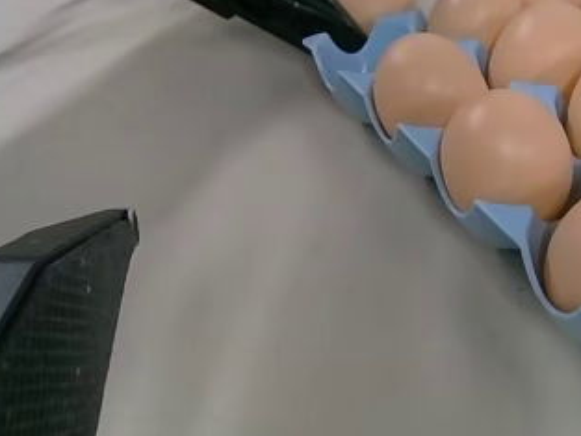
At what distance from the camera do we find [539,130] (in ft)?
0.73

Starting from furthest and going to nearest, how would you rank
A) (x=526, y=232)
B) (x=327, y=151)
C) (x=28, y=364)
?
(x=327, y=151) > (x=526, y=232) > (x=28, y=364)

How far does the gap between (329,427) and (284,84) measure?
19.6 centimetres

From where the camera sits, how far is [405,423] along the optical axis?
0.20 metres

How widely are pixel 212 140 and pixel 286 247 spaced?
0.08m

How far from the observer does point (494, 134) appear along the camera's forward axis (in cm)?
22.4

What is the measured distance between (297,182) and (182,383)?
0.10 metres

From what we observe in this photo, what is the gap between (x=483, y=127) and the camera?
0.23 metres

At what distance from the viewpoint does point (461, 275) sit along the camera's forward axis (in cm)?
25.0

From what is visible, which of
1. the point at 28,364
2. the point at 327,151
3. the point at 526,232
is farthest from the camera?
the point at 327,151

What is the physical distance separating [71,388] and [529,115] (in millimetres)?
183

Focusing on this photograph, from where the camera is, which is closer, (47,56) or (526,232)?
(526,232)

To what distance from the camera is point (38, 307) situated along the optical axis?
0.244ft

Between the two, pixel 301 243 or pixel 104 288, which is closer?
pixel 104 288

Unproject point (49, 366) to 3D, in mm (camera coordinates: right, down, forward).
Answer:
(-24, 15, 76)

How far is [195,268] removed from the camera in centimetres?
26.1

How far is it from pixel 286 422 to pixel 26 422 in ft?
0.48

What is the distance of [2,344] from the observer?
6.7 centimetres

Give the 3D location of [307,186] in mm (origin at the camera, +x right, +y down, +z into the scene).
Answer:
(7, -13, 293)

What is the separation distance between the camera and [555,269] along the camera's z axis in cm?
20.5

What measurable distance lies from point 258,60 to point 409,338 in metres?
0.20

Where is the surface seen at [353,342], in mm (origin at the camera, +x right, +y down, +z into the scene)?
(20, 38, 230)

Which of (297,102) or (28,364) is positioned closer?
(28,364)
